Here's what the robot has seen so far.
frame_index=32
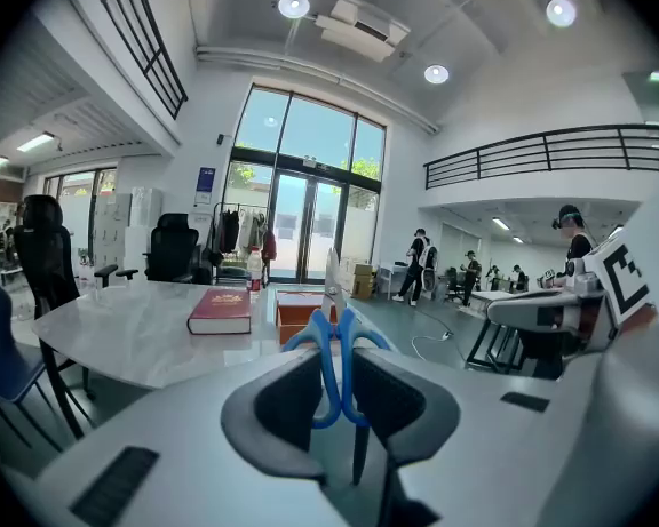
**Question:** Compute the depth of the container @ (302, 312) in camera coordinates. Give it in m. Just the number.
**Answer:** 0.55

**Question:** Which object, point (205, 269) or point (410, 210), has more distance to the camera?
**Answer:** point (410, 210)

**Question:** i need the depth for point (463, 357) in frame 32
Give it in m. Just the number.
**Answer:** 1.45

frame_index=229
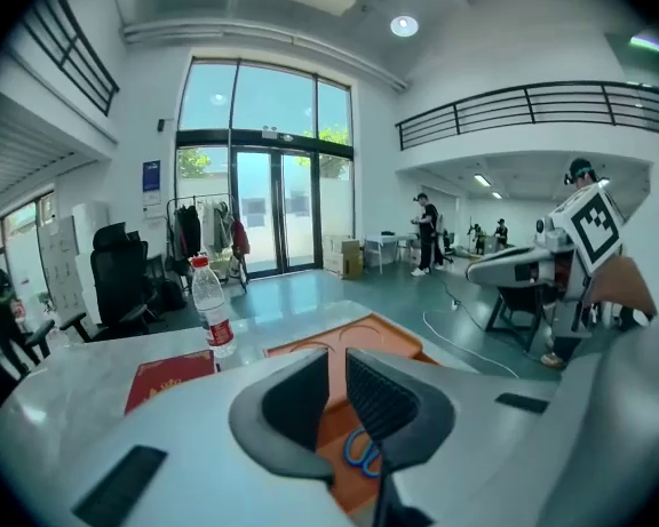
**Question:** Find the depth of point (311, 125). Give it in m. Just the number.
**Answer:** 3.02

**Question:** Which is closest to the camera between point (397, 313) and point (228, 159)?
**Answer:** point (397, 313)

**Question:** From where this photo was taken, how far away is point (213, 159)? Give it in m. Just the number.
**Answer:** 2.35

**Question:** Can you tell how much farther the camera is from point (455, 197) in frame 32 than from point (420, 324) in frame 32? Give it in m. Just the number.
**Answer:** 0.98

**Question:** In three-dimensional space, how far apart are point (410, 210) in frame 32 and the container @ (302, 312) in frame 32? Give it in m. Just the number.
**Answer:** 4.57

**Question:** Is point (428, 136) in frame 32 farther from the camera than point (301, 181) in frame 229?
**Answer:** yes

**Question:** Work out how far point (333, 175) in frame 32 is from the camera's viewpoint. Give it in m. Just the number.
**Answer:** 3.64

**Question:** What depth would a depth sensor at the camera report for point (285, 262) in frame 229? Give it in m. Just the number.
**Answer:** 3.33

